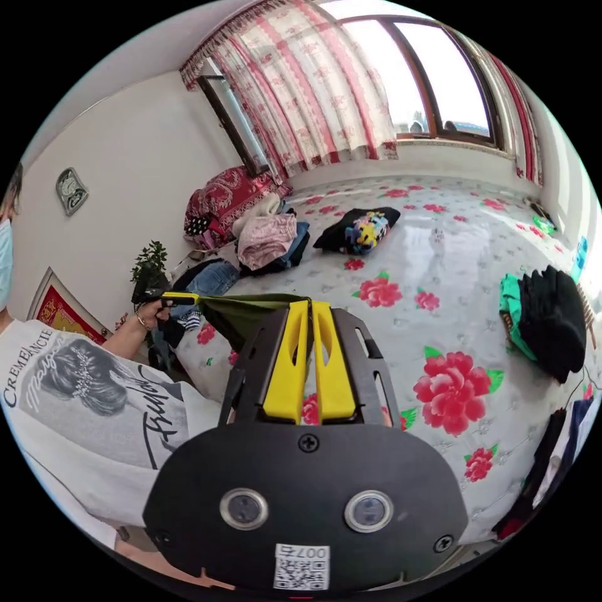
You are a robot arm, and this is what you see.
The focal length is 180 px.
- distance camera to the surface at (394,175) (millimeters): 1423
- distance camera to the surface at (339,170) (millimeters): 1652
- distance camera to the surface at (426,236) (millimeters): 754
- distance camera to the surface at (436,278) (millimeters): 578
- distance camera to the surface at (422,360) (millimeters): 425
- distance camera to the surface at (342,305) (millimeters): 661
